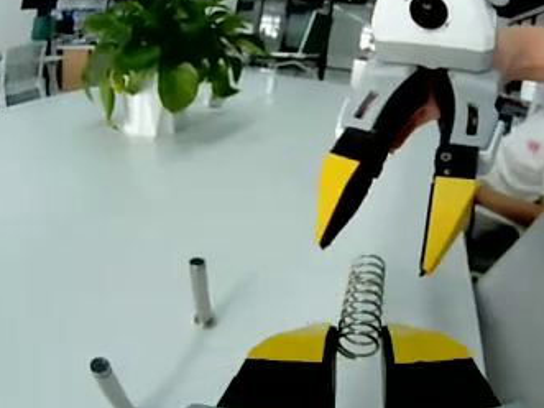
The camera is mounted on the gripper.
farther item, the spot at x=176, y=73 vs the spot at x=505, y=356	the spot at x=176, y=73
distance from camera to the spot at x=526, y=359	19 centimetres
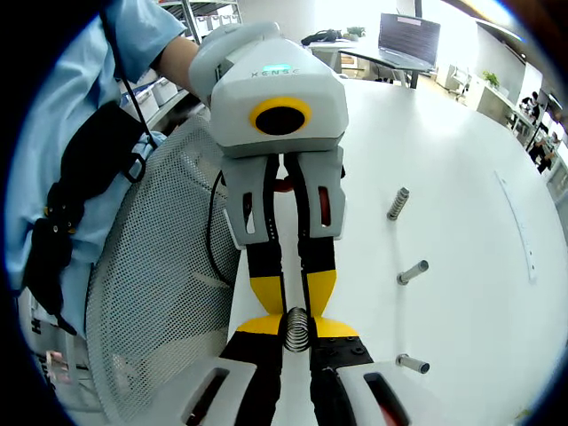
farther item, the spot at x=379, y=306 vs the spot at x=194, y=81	the spot at x=379, y=306
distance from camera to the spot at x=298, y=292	21 centimetres
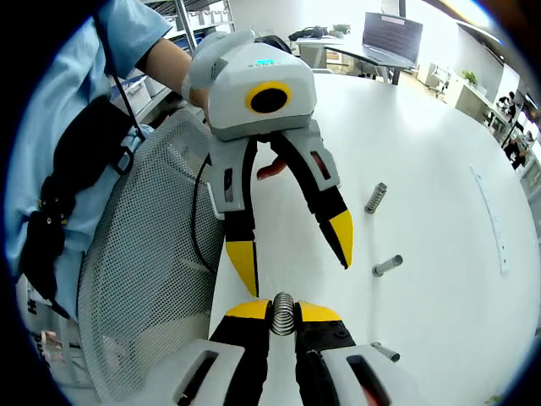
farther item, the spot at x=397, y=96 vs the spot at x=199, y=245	the spot at x=397, y=96
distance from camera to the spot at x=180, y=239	23 centimetres
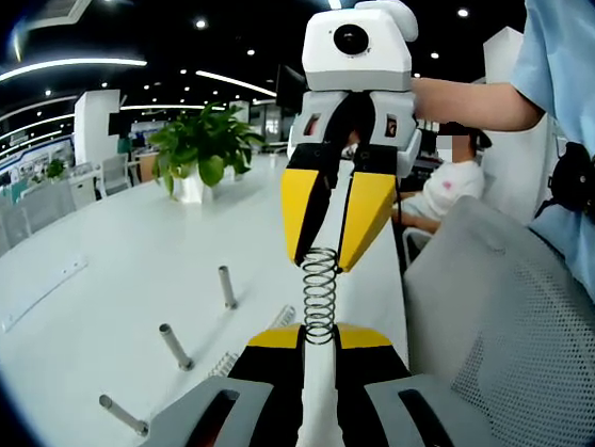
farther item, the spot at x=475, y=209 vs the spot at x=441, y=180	the spot at x=441, y=180
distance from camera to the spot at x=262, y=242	43 centimetres
